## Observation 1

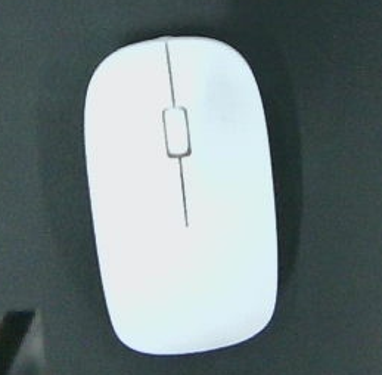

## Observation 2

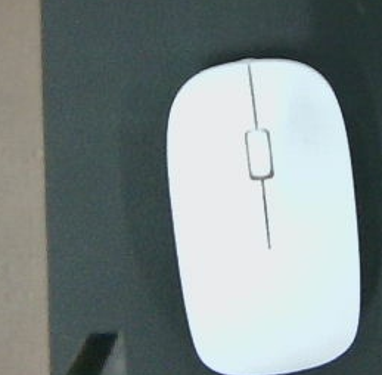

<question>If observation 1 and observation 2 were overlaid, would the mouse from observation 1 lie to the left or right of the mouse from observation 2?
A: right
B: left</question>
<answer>B: left</answer>
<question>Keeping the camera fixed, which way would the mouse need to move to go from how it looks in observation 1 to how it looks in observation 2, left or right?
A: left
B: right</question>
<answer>B: right</answer>
